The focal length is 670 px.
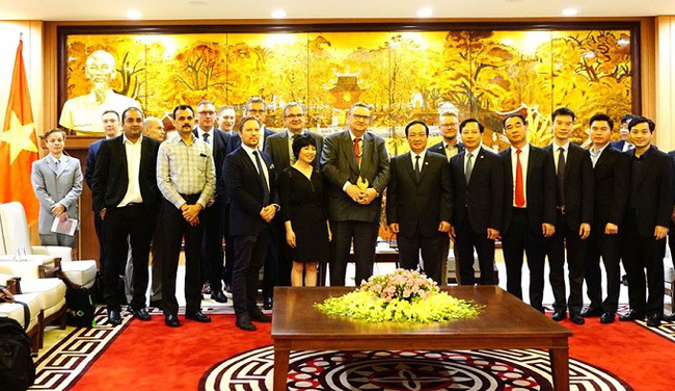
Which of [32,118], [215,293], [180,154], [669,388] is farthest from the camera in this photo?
[32,118]

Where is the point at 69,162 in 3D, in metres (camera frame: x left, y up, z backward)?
(2.72, 0.33, -6.74)

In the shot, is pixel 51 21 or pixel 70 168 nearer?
pixel 70 168

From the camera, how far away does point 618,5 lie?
9047 mm

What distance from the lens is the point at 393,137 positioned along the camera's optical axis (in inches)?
391

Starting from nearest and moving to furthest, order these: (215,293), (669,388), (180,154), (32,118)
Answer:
(669,388) < (180,154) < (215,293) < (32,118)

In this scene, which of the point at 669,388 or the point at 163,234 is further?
the point at 163,234

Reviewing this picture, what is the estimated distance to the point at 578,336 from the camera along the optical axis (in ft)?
16.2

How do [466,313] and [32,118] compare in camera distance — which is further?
[32,118]

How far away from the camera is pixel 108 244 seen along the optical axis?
5.53 m

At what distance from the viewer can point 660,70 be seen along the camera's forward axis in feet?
31.3

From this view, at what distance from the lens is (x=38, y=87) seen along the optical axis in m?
9.48

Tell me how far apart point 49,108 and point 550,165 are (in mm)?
7299

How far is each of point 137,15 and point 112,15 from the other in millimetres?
341

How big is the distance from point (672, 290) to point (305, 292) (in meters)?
3.44

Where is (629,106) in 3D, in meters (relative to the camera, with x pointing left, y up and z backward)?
(-4.30, 1.30, -9.78)

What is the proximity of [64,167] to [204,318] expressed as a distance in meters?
2.39

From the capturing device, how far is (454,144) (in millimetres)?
6066

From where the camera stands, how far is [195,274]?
18.0 ft

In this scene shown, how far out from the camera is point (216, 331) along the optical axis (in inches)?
203

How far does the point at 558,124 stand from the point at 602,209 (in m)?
0.80

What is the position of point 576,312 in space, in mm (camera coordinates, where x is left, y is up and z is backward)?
(-1954, -954, -5434)

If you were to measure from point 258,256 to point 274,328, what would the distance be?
200 centimetres
